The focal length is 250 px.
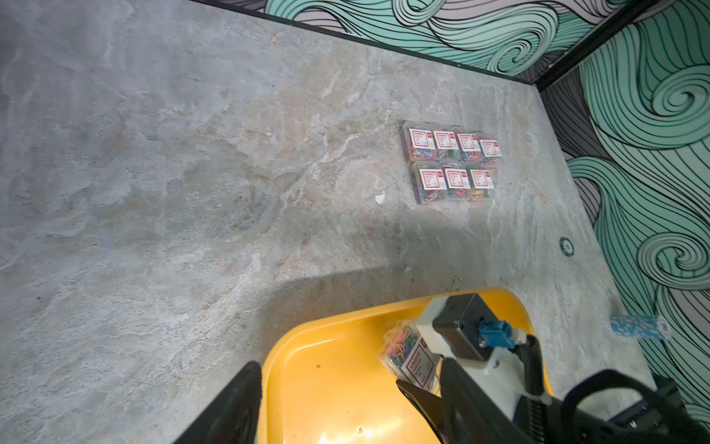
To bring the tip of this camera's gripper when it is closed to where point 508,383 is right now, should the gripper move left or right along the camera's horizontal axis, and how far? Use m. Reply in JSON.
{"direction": "right", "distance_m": 0.112}

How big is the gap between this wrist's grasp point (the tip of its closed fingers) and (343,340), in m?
0.228

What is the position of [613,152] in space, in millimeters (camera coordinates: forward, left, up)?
(580, -614, 162)

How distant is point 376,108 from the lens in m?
0.442

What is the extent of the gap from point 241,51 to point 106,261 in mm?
321

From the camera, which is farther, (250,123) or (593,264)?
(593,264)

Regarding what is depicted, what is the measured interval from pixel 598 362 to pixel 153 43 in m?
0.868

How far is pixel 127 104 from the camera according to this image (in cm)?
30.4

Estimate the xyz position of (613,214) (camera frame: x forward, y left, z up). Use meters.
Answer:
(0.588, -0.624, 0.028)

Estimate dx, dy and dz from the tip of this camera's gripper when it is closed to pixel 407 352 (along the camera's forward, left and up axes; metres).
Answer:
(0.163, -0.059, -0.071)

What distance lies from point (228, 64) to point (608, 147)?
82.3 centimetres

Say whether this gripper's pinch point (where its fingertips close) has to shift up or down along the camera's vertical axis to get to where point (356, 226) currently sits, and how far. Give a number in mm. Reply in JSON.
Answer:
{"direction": "up", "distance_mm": 50}

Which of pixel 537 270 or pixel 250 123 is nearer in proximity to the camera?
pixel 250 123

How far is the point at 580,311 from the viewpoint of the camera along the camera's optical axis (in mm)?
478

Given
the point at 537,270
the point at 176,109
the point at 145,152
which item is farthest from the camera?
the point at 537,270

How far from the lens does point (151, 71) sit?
0.325 m

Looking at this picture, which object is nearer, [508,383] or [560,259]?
[508,383]

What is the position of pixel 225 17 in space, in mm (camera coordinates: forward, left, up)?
(388, 196, 305)

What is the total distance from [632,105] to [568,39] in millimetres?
210

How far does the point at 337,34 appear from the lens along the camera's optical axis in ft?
1.561

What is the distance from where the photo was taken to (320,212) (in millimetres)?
351

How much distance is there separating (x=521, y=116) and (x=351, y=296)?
593 mm

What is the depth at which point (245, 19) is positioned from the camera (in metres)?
0.400

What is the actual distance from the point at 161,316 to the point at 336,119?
0.339 meters

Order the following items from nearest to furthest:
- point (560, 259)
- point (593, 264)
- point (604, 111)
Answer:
point (560, 259)
point (593, 264)
point (604, 111)

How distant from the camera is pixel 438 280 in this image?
384 mm

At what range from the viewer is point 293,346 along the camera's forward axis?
28.4cm
